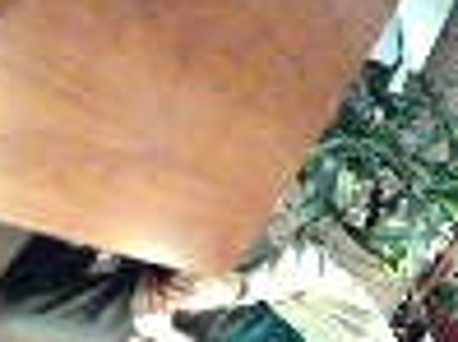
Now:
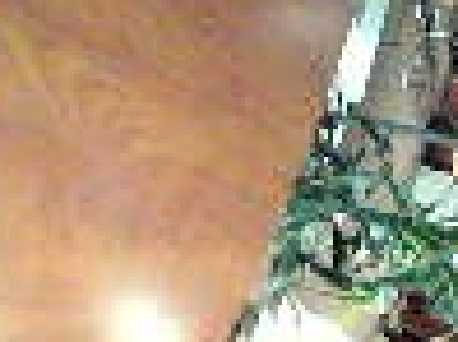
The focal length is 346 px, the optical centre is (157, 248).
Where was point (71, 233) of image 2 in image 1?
[119, 30]
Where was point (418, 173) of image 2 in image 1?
out of view
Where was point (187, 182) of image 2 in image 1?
[244, 27]
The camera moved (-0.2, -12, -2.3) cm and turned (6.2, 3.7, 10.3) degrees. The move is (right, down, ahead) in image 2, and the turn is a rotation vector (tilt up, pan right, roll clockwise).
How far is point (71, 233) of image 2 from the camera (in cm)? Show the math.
Match in image 1: (119, 30)
Lens distortion: too large to triangulate
Estimated depth ≈ 27.6 cm
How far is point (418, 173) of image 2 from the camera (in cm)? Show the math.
Match in image 1: out of view, so can't triangulate
Estimated depth ≈ 350.2 cm
